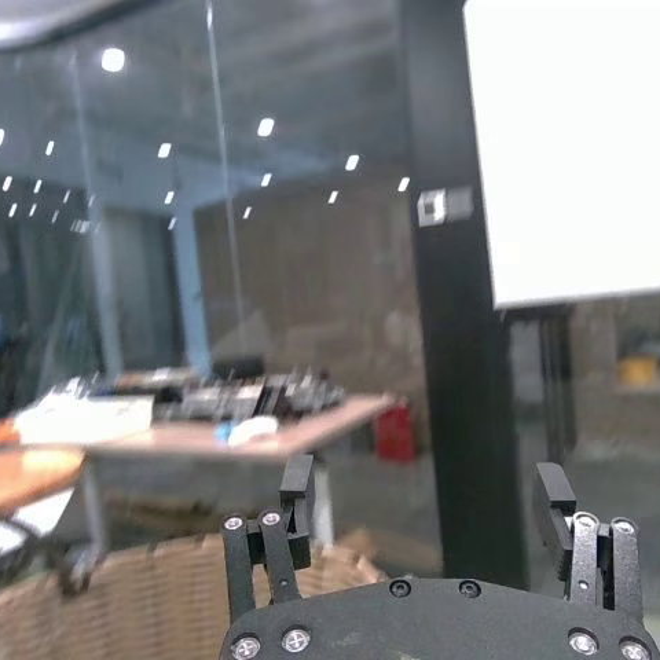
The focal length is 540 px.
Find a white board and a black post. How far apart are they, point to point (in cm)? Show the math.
White board: at (652, 134), depth ≈ 152.8 cm
Black post: at (465, 337), depth ≈ 181.4 cm
Offset in the image plane ≈ 76.1 cm
Depth offset = 181.4 - 152.8 = 28.6 cm
Distance = sqrt(offset in the image plane^2 + depth offset^2) = sqrt(76.1^2 + 28.6^2) = 81.3 cm
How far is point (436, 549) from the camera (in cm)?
197.9
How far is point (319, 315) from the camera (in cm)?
234.4
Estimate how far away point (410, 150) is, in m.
1.824
